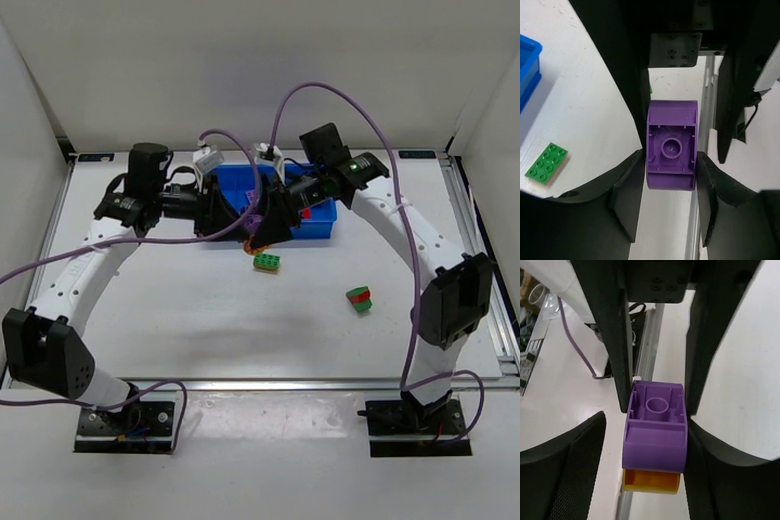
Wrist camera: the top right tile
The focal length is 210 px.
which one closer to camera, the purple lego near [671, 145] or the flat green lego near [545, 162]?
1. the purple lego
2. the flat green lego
1
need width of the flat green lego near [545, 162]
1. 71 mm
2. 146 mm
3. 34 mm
3
